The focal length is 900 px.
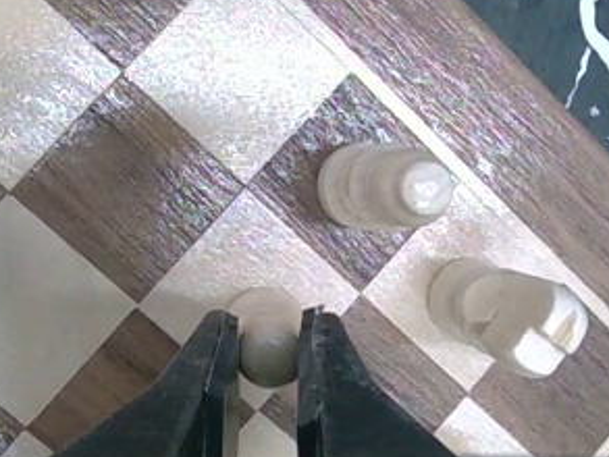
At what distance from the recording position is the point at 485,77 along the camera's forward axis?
17.7 cm

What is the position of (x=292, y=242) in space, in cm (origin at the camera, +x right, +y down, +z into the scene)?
(-0.2, 0.3, 17.2)

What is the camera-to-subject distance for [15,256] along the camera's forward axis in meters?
0.162

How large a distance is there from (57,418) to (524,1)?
13.4 cm

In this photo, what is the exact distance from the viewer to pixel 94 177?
0.164m

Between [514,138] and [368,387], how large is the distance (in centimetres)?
8.7

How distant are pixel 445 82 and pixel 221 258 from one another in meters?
0.055

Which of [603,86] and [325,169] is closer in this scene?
[325,169]

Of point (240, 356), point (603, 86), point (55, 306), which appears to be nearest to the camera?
point (240, 356)

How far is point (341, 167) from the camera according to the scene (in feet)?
0.533

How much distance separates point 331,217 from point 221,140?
0.025m

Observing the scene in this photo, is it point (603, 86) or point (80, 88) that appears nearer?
point (80, 88)

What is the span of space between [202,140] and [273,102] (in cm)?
1.5

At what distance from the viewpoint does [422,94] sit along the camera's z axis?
0.175 m

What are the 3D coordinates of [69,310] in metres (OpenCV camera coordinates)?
(-0.043, 0.015, 0.165)

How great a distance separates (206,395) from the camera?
10.5 cm

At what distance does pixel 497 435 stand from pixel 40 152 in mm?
105

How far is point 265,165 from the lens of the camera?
17.0 centimetres

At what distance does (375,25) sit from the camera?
0.565 ft

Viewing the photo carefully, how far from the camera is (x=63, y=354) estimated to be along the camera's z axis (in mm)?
165

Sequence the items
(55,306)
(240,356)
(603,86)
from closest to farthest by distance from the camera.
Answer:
(240,356), (55,306), (603,86)

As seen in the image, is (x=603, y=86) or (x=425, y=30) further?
(x=603, y=86)

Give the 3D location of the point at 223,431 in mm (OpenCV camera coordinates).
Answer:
(-10, 24, 108)
